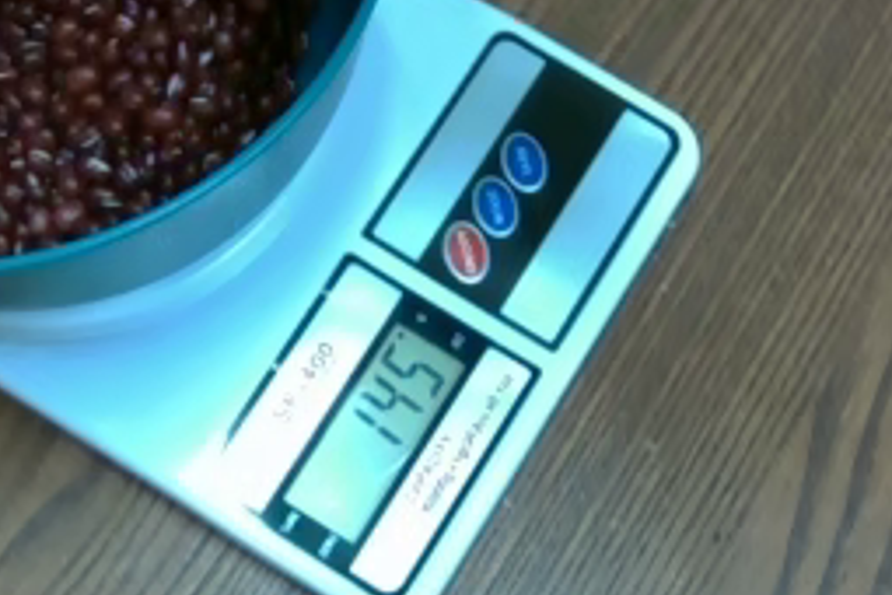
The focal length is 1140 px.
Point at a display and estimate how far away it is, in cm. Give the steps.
Pixel: (372, 435)
Edge pixels: (319, 524), (429, 345)
Size in pixels = √((429 − 319)² + (524 − 345)²) = 210 px
Real size ≈ 5.1 cm
Distance = focal length × real size ÷ size in pixels = 1140 × 5.1 ÷ 210 = 27.7 cm
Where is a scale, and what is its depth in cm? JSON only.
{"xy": [316, 383], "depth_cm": 27.7}
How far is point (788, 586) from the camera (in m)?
0.272
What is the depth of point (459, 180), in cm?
28.6
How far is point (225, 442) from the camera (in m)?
0.276
